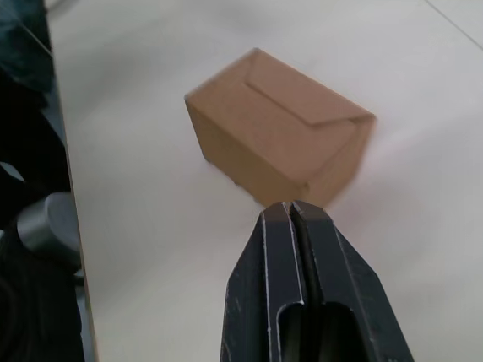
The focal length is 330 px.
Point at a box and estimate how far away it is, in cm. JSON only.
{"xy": [285, 136], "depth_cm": 19.7}
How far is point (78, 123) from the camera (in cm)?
29.6
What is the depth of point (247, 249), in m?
0.072
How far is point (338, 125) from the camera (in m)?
0.196
